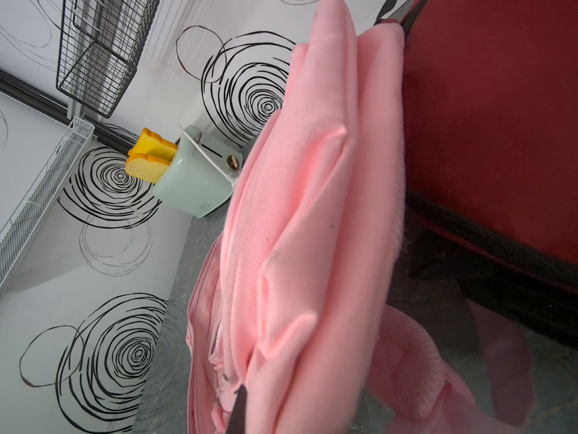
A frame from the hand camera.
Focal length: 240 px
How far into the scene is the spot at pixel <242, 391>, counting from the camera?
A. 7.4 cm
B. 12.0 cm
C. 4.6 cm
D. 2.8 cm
A

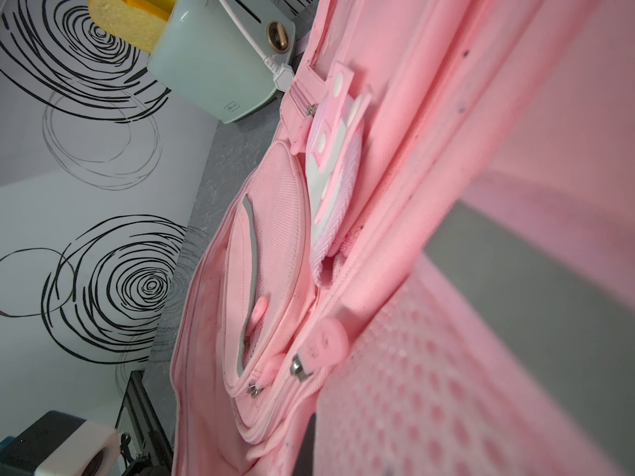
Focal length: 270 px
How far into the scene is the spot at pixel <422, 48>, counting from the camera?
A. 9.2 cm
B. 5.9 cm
A

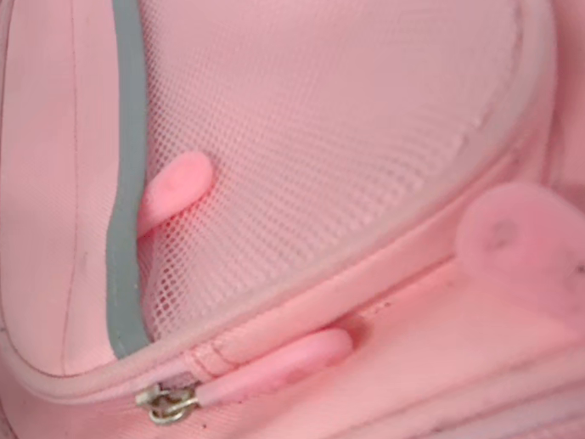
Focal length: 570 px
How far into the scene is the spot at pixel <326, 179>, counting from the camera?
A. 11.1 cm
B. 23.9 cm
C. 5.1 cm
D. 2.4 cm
A

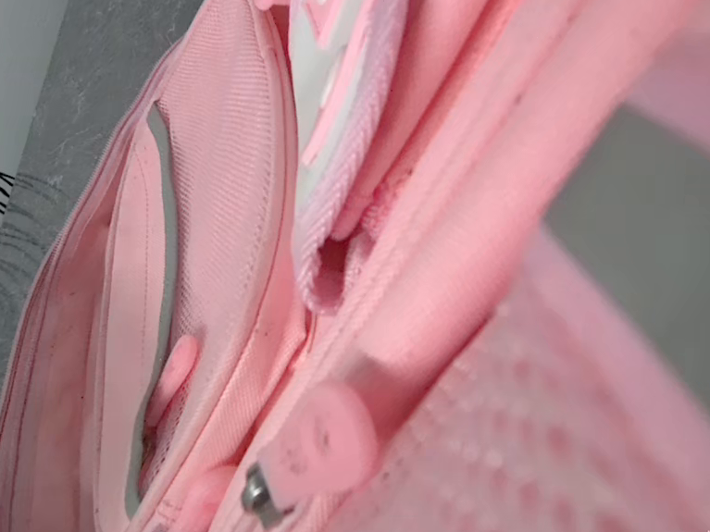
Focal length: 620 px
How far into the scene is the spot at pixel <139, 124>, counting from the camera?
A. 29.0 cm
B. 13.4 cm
A

